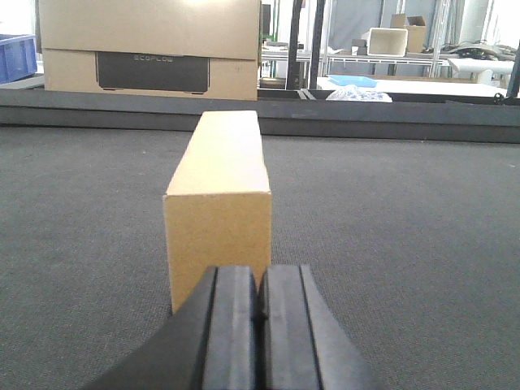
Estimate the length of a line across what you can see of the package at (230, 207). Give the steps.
True size ≈ 5.6 cm
Edges: (163, 213), (271, 204)
Apparent size = √((271 - 163)² + (213 - 204)²) = 108 px
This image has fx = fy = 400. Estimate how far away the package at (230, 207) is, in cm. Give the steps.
Distance = focal length · true size / apparent size = 400 · 5.6 / 108 = 20.7 cm
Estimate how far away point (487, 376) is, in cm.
28.9
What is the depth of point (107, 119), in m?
0.891
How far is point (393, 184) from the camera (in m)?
0.650
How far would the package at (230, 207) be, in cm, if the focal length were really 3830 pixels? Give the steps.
Distance = focal length · true size / apparent size = 3830 · 5.6 / 108 = 198.6 cm
